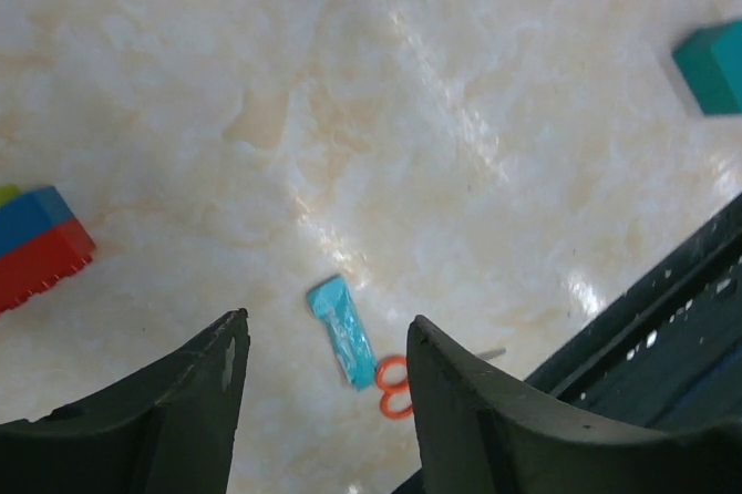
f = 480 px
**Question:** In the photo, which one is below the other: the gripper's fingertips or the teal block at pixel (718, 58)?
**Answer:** the gripper's fingertips

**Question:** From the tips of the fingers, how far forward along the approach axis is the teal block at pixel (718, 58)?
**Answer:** about 18.3 cm

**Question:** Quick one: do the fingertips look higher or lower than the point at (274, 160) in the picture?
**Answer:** lower

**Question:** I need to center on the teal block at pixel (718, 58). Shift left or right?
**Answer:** right

